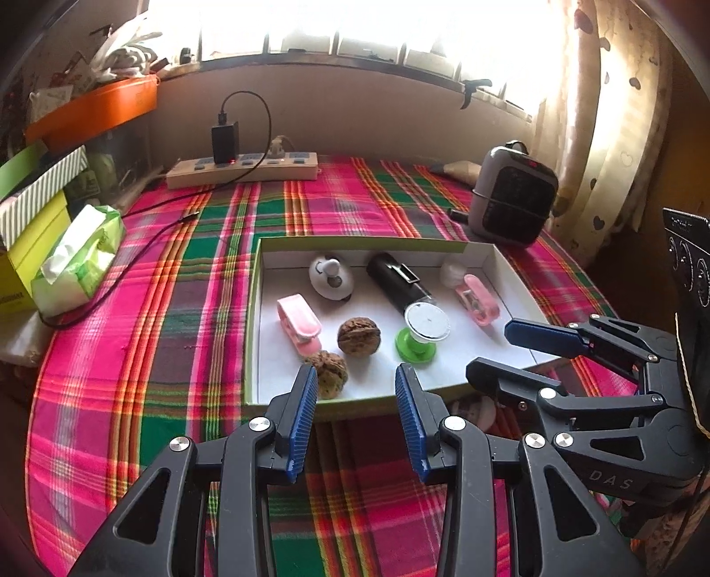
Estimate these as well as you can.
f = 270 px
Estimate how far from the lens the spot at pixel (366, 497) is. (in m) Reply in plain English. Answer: The range from the camera to the spot at pixel (366, 497) is 0.130 m.
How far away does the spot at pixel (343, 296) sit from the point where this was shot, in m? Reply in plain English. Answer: Relative to the camera, the spot at pixel (343, 296) sits at a depth of 0.224 m.
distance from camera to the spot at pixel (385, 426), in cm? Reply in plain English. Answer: Looking through the camera, the spot at pixel (385, 426) is about 16.4 cm away.
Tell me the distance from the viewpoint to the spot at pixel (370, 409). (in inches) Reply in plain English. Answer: The spot at pixel (370, 409) appears at a camera distance of 5.9 in.
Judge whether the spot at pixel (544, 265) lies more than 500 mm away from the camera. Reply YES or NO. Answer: NO
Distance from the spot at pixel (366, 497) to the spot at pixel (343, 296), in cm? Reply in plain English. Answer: The real-world distance between the spot at pixel (343, 296) and the spot at pixel (366, 497) is approximately 15.2 cm.
